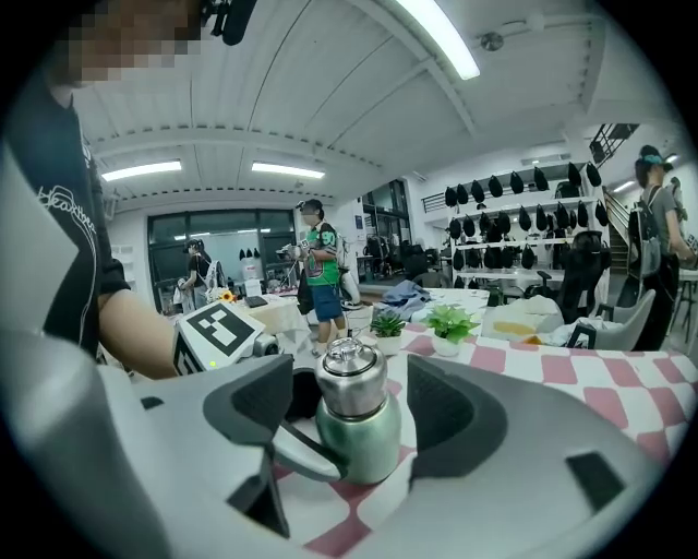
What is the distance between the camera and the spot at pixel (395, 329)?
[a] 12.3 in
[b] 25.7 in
[a] 12.3 in
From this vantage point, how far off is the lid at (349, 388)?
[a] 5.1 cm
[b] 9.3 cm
[b] 9.3 cm
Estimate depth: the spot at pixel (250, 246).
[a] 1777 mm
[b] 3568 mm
[b] 3568 mm
